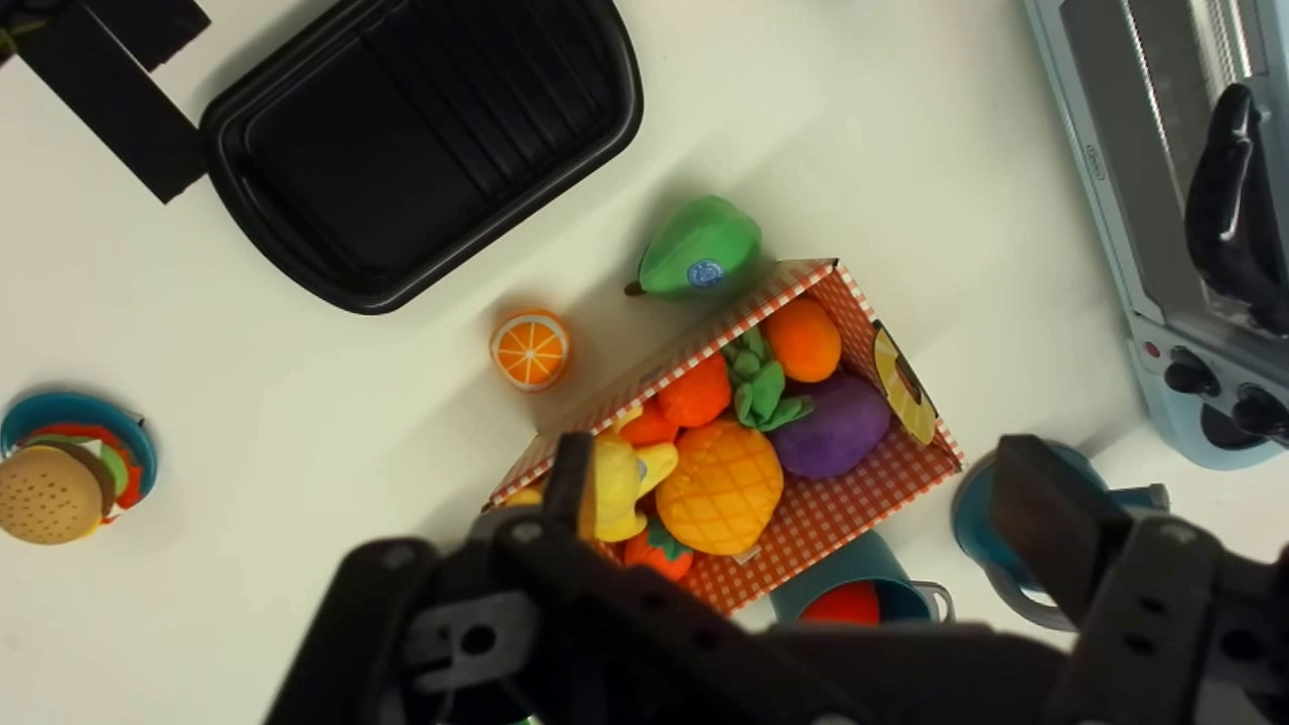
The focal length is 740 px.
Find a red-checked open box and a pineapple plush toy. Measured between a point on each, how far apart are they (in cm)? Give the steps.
Red-checked open box: at (835, 512), depth ≈ 51.3 cm
Pineapple plush toy: at (719, 487), depth ≈ 49.0 cm
Offset across the image ≈ 8.5 cm
Depth offset = 51.3 - 49.0 = 2.3 cm
Distance = √(offset across the image² + depth offset²) = √(8.5² + 2.3²) = 8.8 cm
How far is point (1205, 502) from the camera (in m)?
0.660
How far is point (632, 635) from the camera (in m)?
0.086
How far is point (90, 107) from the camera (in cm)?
43.2
